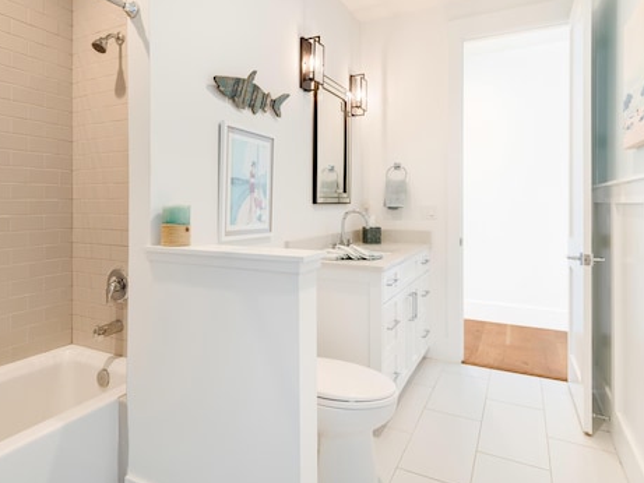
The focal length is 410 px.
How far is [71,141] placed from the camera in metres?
2.10

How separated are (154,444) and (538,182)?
4.10m

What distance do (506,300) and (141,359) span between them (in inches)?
154

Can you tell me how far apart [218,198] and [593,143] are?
207cm

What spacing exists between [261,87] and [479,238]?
10.5ft

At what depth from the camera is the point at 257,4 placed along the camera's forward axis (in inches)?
79.2

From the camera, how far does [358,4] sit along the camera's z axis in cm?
315

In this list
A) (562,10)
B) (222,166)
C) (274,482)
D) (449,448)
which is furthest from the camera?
(562,10)

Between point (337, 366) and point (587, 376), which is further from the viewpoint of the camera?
point (587, 376)

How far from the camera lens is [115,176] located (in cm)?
199

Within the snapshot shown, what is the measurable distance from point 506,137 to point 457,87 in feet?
4.58

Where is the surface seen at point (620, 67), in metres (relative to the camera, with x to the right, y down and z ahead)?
(1.38, -0.81, 2.03)

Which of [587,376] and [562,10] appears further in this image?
[562,10]

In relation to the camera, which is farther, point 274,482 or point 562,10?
point 562,10

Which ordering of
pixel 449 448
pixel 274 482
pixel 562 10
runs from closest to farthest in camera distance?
pixel 274 482, pixel 449 448, pixel 562 10

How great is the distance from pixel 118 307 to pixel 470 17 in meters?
3.14

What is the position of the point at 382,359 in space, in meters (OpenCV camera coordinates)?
(0.29, 0.59, 2.11)

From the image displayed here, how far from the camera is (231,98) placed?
1.79 m

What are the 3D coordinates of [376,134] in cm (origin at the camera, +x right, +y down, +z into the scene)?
(44, -88, 344)

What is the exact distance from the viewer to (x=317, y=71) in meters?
2.52

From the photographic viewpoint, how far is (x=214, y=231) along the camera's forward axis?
1743 mm

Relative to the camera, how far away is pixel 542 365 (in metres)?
3.29

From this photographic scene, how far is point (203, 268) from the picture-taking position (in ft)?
4.31
